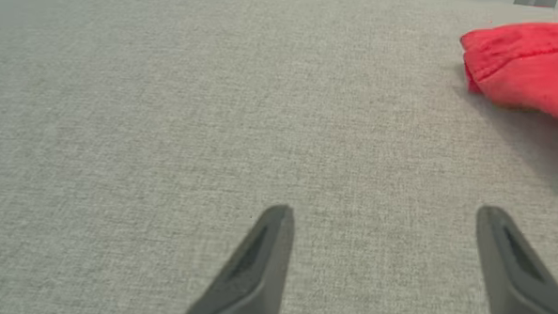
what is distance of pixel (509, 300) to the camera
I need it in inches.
about 3.0 inches

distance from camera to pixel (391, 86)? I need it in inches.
about 9.7 inches

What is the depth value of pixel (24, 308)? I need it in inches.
about 6.5 inches

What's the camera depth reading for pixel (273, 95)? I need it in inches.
about 9.7 inches

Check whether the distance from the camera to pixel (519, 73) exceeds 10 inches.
nope

